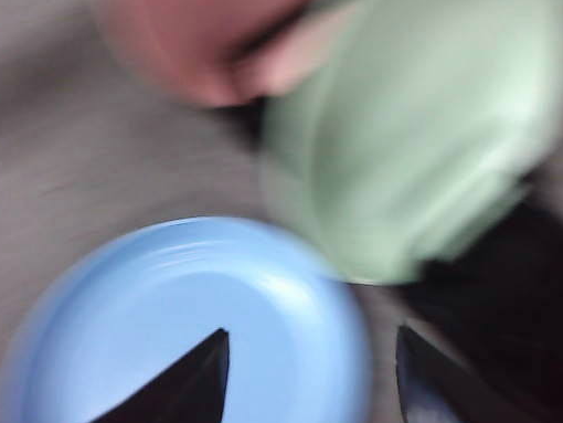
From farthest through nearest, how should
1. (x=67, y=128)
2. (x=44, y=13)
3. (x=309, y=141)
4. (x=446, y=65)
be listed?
1. (x=44, y=13)
2. (x=67, y=128)
3. (x=446, y=65)
4. (x=309, y=141)

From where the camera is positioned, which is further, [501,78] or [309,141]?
[501,78]

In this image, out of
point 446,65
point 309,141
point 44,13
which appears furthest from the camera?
point 44,13

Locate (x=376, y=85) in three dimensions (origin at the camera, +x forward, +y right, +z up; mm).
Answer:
(272, 52, 69)

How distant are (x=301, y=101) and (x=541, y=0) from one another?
0.522 ft

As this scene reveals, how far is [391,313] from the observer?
32.5cm

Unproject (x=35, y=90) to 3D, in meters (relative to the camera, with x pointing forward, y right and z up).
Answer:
(0.404, -0.190, 0.094)

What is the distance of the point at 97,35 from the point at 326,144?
0.834 feet

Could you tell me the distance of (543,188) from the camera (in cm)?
34.9

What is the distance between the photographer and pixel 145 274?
33.8 cm

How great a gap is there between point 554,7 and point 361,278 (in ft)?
0.63

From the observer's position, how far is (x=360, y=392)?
30.7 cm

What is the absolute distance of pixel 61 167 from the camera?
377 millimetres

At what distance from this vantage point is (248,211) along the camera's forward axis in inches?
14.06

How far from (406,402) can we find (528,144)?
0.29 m

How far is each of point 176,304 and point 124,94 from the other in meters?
0.17

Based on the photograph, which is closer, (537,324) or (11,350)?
(537,324)

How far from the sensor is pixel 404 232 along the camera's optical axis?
30.4cm

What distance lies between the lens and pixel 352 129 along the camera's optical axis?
0.28 m

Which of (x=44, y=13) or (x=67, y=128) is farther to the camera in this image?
(x=44, y=13)

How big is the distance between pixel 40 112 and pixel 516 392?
1.260ft

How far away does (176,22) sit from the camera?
32.4 cm

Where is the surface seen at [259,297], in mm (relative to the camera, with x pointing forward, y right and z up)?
(326, -14, -57)
